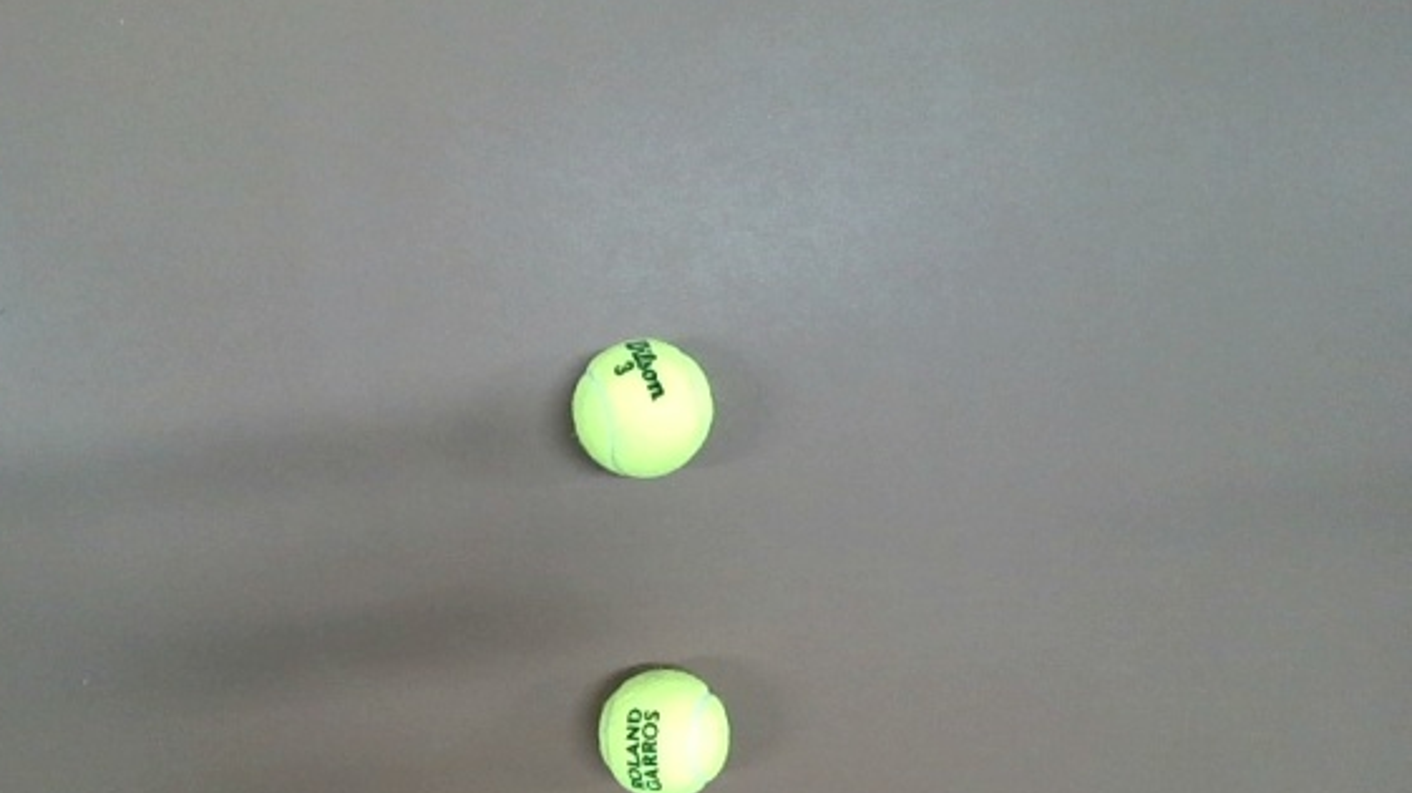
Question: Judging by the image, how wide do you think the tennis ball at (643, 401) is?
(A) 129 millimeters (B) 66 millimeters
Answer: B

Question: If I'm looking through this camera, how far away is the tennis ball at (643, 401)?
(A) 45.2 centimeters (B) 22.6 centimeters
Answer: A

